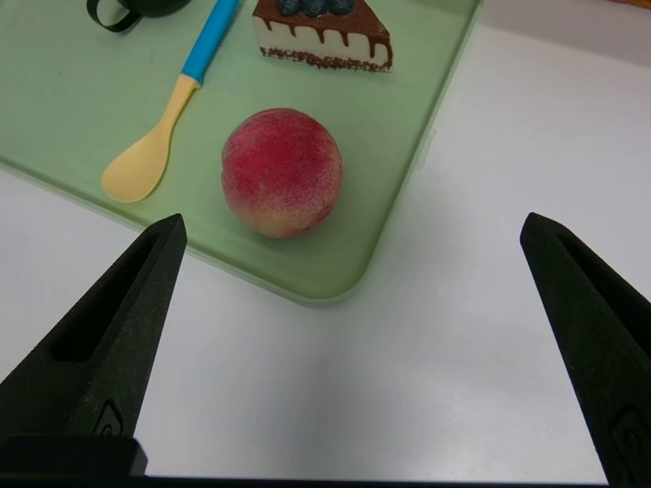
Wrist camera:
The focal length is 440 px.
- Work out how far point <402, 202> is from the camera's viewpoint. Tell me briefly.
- The estimated depth of point <402, 202> from the camera is 29.1cm.
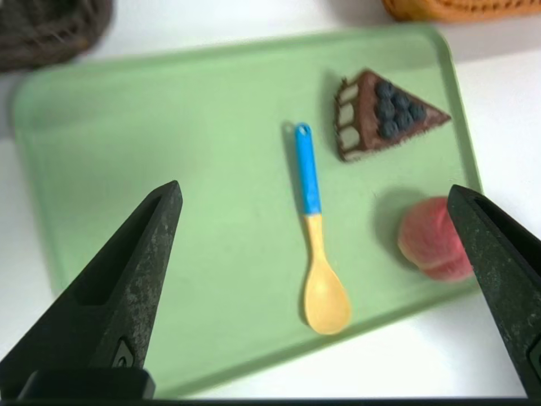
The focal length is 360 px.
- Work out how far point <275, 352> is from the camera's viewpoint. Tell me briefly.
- The estimated depth of point <275, 352> from the camera is 30.9cm.
